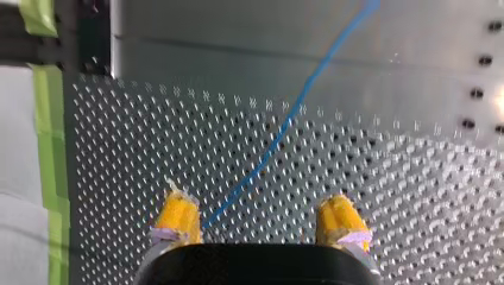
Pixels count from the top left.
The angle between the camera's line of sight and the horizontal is 68 deg.
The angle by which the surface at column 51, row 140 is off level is 0 deg.
